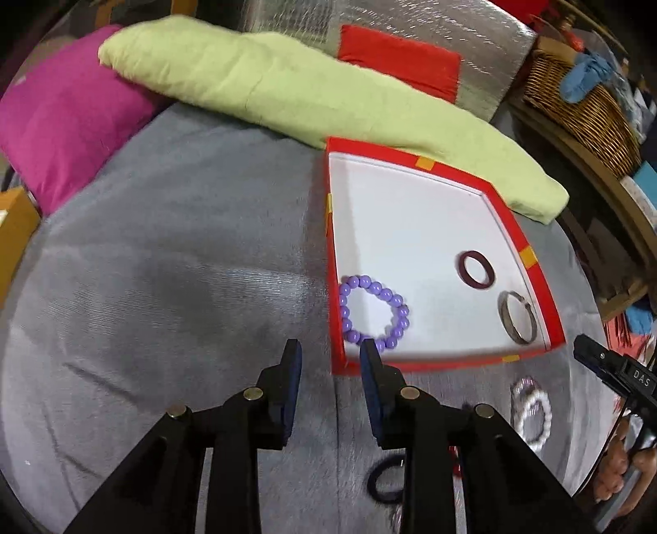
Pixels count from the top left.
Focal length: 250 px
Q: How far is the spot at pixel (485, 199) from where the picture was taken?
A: ~12.7 inches.
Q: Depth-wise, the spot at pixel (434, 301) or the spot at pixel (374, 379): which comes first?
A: The spot at pixel (374, 379).
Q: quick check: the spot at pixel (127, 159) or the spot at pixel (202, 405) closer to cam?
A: The spot at pixel (202, 405).
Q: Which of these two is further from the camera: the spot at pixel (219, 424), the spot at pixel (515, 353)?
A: The spot at pixel (515, 353).
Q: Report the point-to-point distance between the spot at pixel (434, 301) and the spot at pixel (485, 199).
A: ~9.9 inches.
